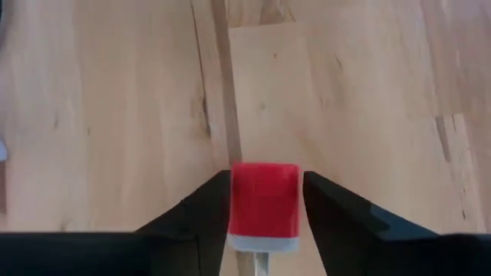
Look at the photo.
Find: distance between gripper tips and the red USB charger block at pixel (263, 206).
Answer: Roughly 0.4 in.
